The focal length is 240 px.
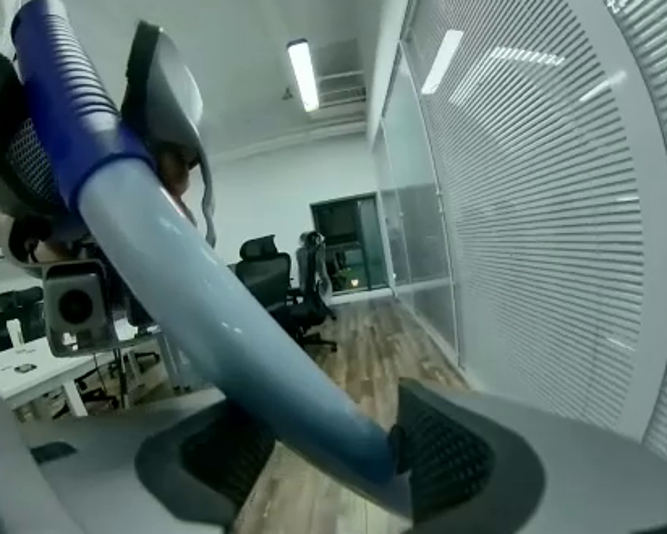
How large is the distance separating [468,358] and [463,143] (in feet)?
4.271

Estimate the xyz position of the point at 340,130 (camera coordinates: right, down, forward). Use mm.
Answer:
(122, -2311, 3786)

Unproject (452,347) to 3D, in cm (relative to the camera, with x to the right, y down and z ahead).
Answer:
(89.9, 60.8, 169.0)

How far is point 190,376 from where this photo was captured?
216.0 cm

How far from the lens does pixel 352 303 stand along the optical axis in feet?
13.624

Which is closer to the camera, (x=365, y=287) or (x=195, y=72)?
(x=195, y=72)

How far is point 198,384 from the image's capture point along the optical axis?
2.037 m

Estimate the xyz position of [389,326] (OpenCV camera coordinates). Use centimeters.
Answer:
(65.7, 69.8, 278.8)

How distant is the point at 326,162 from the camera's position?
4082 millimetres

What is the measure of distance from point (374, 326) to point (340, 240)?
6.714 ft

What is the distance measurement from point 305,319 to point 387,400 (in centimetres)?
102.5

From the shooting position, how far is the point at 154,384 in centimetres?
205.3

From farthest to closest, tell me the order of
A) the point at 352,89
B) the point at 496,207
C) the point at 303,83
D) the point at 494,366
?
the point at 352,89, the point at 303,83, the point at 494,366, the point at 496,207

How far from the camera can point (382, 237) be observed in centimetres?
428.8

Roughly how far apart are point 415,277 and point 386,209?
57.26 inches

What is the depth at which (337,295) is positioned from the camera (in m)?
4.491

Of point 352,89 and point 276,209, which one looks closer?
point 352,89

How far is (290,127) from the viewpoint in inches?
153.96

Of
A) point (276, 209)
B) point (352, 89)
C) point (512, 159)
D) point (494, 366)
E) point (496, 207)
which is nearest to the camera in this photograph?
point (512, 159)

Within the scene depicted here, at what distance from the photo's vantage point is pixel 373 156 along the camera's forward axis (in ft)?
12.281

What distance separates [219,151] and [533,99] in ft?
14.992

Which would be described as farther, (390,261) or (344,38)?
(390,261)

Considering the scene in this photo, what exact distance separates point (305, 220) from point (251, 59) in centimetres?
263.0
